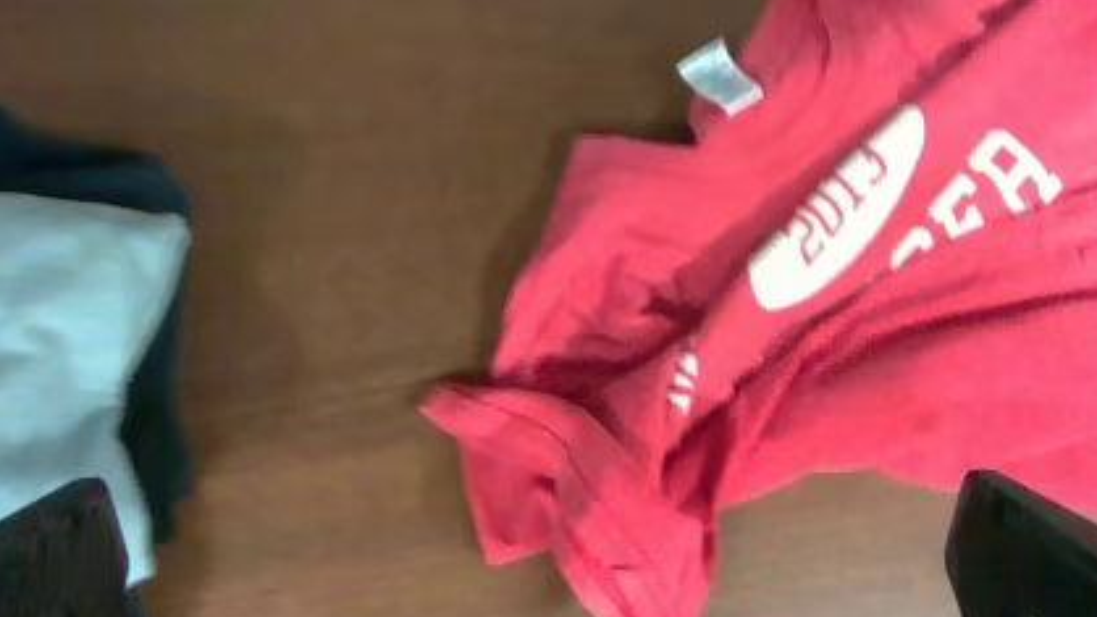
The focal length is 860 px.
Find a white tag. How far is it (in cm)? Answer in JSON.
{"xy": [712, 74], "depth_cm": 45.7}
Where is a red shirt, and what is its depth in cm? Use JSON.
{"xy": [1003, 258], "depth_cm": 46.4}
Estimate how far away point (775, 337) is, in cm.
42.8
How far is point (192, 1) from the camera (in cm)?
45.8
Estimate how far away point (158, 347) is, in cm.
38.1
